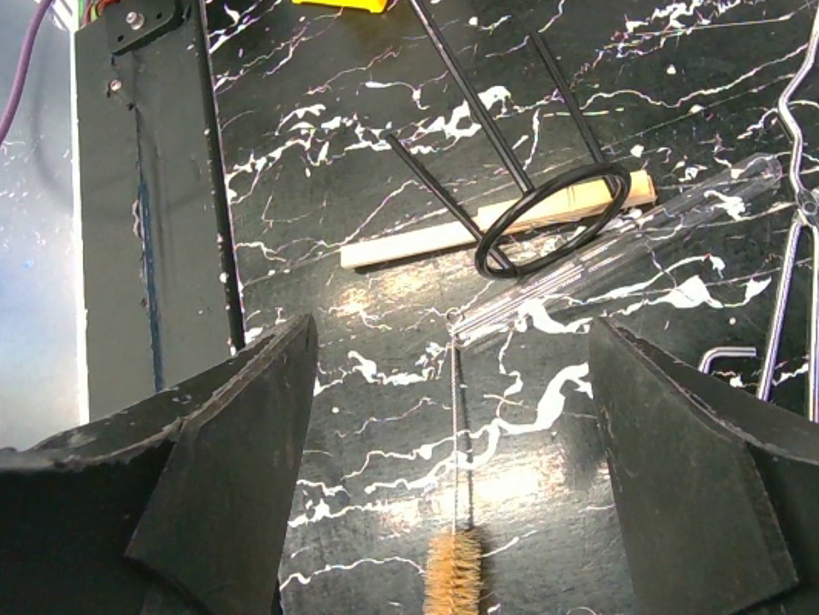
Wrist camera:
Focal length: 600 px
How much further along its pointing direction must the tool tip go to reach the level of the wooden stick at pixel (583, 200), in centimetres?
Around 13.4 centimetres forward.

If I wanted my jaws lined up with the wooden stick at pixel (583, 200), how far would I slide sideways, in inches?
Looks like 2.6 inches to the right.

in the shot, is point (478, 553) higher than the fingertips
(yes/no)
No.

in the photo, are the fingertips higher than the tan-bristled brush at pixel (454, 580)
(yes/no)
Yes.

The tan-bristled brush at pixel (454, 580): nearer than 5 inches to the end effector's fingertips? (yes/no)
no

